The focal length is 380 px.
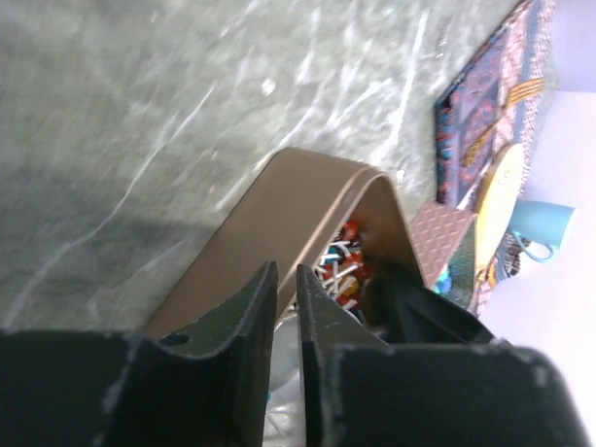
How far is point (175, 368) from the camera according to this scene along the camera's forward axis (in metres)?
0.04

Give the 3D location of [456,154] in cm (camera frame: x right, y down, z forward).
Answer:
(17.6, -7.6, 42.1)

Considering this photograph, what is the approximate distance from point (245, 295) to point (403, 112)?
24.8 cm

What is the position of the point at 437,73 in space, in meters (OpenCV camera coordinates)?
(0.121, -0.131, 0.330)

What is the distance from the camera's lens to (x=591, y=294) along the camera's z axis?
0.75m

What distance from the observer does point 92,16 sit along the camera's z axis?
12.6 cm

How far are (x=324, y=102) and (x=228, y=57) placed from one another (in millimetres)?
74

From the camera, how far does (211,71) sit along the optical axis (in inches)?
6.52

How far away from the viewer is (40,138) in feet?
0.41

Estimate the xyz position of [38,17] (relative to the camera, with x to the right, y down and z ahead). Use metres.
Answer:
(-0.079, -0.063, 0.116)

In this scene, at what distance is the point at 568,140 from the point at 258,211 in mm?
855

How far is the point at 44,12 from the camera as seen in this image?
0.12 meters

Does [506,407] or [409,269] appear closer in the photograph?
[506,407]

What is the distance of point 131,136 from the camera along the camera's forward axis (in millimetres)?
148

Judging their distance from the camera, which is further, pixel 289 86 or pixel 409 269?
pixel 409 269

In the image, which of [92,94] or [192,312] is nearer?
[92,94]

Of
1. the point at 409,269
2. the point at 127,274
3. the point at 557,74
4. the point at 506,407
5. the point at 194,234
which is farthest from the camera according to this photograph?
the point at 557,74

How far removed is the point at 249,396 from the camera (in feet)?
0.29

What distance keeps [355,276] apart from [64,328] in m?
0.19

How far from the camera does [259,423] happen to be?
0.11 metres

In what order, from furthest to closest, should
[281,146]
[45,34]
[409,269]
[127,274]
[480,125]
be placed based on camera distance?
[480,125]
[409,269]
[281,146]
[127,274]
[45,34]

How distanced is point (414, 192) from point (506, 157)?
0.28m

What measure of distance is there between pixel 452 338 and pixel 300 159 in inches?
5.99
